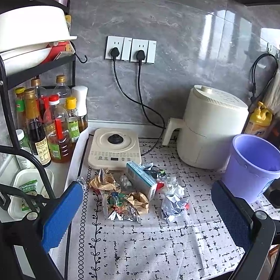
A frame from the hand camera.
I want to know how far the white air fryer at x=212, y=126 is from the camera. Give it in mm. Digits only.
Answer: 449
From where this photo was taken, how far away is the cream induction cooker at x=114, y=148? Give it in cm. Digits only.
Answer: 54.6
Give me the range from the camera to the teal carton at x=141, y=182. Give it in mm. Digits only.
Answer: 405
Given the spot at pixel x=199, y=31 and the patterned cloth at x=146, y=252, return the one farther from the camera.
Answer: spot at pixel x=199, y=31
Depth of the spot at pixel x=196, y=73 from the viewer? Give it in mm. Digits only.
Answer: 574
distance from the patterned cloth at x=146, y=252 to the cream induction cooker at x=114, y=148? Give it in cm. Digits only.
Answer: 34.9
